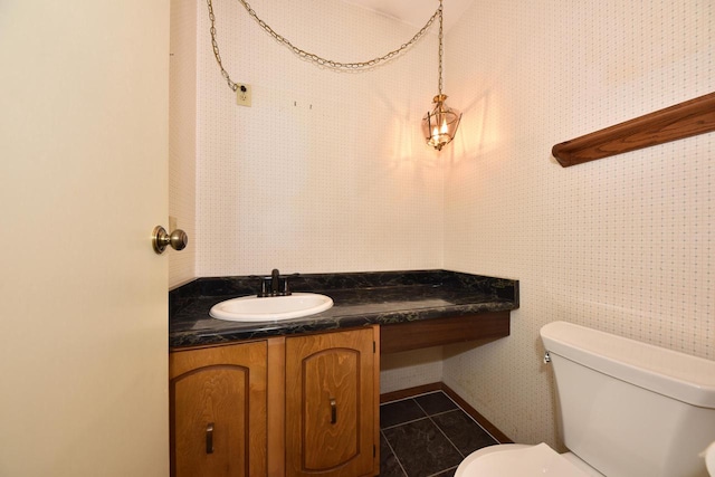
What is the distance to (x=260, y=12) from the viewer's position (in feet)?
4.59

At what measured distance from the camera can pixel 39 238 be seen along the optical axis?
1.11 ft

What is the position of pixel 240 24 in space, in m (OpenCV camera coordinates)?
(-0.65, -1.19, 1.37)

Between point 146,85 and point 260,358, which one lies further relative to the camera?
point 260,358

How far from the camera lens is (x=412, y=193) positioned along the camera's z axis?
173 centimetres

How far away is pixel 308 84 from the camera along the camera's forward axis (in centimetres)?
149

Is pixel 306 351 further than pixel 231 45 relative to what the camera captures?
No

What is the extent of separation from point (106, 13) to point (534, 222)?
5.05 feet

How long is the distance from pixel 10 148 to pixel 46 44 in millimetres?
172

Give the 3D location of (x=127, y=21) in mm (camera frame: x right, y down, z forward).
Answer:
(-492, -464, 528)

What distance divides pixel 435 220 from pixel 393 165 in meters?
0.50

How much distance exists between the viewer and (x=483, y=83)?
147 centimetres

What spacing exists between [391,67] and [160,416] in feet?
6.77

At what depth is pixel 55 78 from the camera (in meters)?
0.36

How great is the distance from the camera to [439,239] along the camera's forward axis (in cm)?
180

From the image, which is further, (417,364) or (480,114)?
(417,364)

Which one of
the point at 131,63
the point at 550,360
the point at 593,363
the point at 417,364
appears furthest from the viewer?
the point at 417,364

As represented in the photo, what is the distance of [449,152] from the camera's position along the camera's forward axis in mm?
1741

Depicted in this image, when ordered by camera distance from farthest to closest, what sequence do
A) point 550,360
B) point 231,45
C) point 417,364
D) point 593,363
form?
point 417,364 → point 231,45 → point 550,360 → point 593,363

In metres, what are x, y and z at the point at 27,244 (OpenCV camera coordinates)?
(-0.43, 0.01, 0.32)

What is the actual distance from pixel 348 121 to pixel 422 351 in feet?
5.45

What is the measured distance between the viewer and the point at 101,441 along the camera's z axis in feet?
1.47

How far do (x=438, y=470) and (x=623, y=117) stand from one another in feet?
5.43
